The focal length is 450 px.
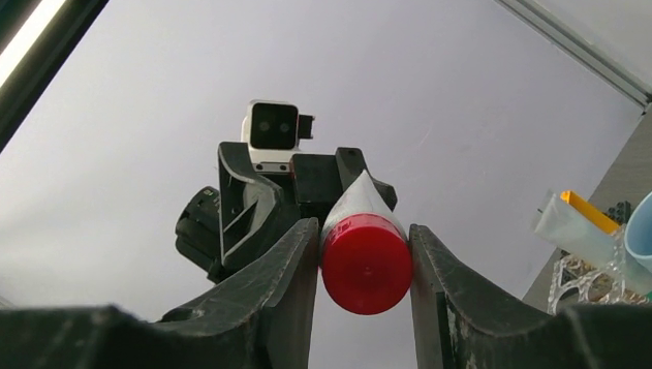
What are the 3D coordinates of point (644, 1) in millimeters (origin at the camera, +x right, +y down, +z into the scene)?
(481, -277, 622)

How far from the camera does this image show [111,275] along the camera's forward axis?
0.875 m

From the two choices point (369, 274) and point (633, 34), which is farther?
point (633, 34)

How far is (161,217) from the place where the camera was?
868 millimetres

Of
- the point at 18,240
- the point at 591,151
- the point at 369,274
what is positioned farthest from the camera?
the point at 18,240

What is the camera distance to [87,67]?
87.2 centimetres

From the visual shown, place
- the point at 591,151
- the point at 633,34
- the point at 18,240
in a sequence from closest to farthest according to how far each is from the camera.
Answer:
the point at 633,34 < the point at 591,151 < the point at 18,240

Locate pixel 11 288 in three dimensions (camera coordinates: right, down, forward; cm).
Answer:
(-57.7, 19.3, 88.4)

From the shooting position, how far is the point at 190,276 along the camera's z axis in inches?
34.12

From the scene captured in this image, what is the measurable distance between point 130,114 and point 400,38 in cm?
52.7

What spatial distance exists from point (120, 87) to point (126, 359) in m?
0.925

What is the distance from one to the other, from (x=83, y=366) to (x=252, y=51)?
0.871 meters

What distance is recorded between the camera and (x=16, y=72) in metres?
1.997

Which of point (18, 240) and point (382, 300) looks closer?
point (382, 300)

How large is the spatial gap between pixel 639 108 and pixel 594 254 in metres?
0.573

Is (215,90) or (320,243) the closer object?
(320,243)

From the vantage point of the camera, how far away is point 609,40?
29.66 inches

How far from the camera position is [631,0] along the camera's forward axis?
0.637m

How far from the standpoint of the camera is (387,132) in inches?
33.38

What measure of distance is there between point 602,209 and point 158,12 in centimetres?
86.2

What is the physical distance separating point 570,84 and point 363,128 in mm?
417

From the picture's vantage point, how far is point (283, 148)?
405 mm

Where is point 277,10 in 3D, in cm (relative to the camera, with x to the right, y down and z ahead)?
(-9.0, -32.9, 85.4)
